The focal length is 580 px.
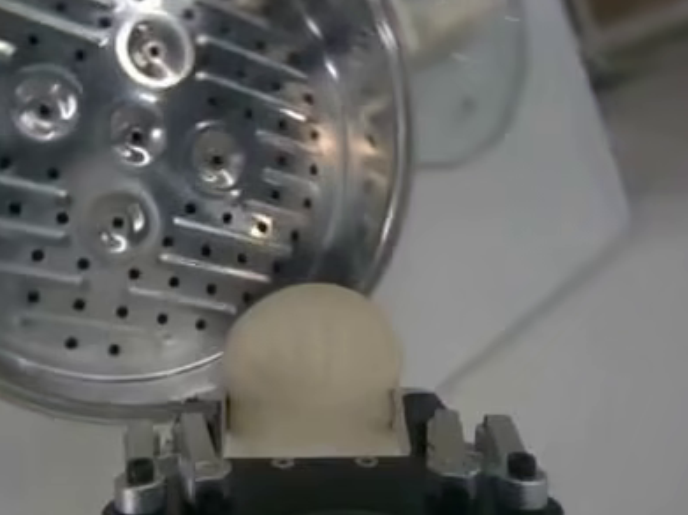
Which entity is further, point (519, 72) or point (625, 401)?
point (519, 72)

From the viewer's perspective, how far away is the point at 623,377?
0.553 metres

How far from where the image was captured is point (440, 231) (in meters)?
0.646

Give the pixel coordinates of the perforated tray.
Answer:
(95, 166)

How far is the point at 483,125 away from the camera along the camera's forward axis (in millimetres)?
690

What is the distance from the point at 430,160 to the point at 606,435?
0.316 metres

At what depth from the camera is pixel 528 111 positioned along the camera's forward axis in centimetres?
73.5

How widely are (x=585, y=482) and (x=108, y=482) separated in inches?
15.19

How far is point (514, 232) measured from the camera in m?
0.706

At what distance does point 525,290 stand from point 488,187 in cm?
13.0

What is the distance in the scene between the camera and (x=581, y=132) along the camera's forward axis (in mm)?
786

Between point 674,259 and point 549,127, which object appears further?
point 549,127

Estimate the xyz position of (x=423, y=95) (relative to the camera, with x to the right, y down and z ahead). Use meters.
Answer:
(0.084, -0.175, 0.644)

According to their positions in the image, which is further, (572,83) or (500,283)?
(572,83)

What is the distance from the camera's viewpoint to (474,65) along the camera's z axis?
68.8cm

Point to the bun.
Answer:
(310, 354)

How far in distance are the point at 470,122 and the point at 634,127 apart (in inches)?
14.39

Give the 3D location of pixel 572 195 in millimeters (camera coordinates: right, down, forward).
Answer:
(287, -77, 767)

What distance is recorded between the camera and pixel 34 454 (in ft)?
1.368
